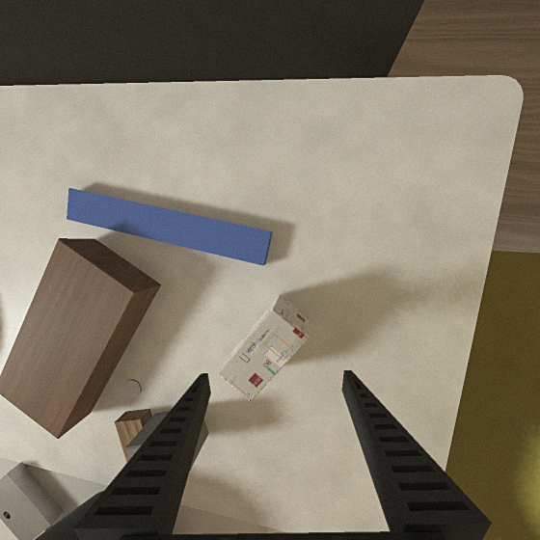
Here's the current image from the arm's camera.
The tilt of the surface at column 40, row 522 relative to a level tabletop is 1 deg.
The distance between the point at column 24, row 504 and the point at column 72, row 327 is 26 centimetres.
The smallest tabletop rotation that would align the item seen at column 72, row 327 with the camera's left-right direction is 57 deg.
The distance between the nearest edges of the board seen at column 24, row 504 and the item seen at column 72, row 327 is 13 centimetres.
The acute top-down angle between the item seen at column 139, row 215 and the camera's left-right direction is 12 deg.
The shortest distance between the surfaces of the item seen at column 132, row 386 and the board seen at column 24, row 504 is 19 centimetres.
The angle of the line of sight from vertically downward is 12 deg.
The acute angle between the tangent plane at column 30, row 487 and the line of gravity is 0 deg.
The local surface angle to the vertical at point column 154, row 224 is 90 deg.
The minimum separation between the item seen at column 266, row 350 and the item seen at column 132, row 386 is 11 centimetres.
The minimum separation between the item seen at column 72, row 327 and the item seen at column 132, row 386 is 2 centimetres.
